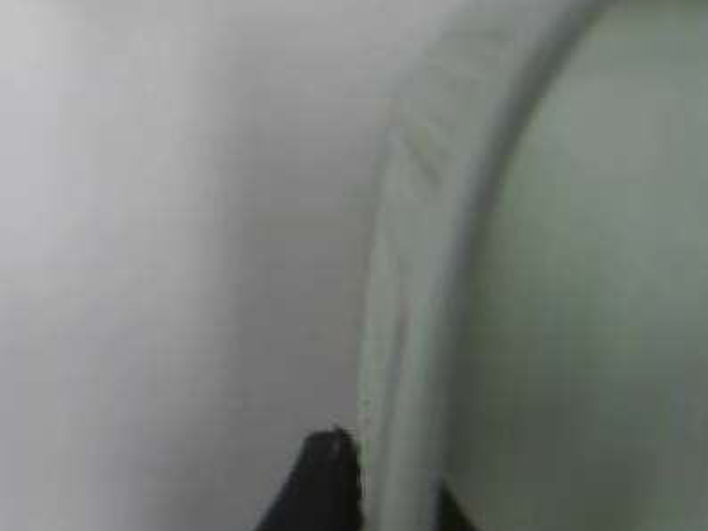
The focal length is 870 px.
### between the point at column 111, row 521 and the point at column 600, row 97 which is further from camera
The point at column 111, row 521

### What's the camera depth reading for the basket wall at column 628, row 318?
17.1 centimeters

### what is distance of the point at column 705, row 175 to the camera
16.5 centimeters

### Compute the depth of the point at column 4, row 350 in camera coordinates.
17.3 centimeters

